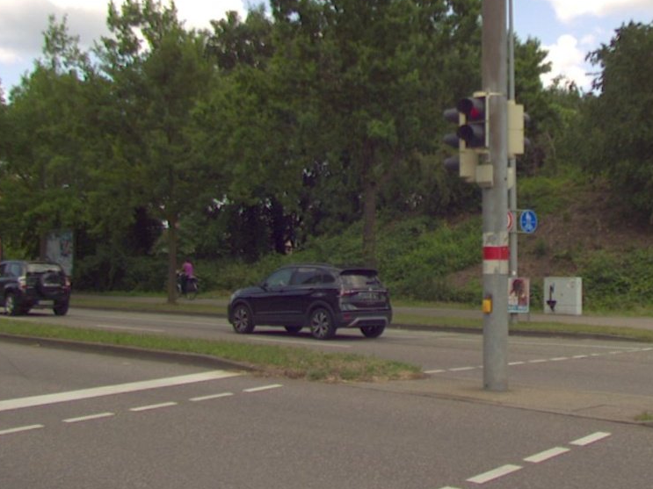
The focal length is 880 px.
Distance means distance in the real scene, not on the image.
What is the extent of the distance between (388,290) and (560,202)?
2049 cm

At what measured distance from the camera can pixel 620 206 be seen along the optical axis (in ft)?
114

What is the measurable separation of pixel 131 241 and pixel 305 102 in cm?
2592

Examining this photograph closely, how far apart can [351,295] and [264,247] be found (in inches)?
1087

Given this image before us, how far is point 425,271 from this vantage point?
33998mm

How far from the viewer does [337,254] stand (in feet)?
127

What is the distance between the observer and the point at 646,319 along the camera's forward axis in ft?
81.0

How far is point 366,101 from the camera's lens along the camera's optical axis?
24697 millimetres

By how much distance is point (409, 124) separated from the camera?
76.8 ft

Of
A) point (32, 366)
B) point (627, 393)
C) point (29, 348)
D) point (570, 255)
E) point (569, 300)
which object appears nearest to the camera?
point (627, 393)

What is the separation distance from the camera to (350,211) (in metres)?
41.5

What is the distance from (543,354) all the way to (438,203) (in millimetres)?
23795

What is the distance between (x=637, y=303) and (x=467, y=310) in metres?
5.55

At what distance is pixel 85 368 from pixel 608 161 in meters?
24.1

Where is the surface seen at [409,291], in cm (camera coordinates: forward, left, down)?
(1791, -173, 93)

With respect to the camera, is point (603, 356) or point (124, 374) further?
point (603, 356)

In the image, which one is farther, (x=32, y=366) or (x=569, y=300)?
(x=569, y=300)

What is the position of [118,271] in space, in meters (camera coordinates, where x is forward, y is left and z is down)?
(46.36, 10.73, 1.39)

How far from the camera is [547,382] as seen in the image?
10676 mm

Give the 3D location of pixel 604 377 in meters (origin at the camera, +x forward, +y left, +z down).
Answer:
(11.32, -3.67, 1.71)

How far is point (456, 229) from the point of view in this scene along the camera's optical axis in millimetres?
36926

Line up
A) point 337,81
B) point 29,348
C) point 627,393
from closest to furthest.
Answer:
point 627,393 → point 29,348 → point 337,81

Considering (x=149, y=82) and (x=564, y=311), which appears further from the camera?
(x=149, y=82)
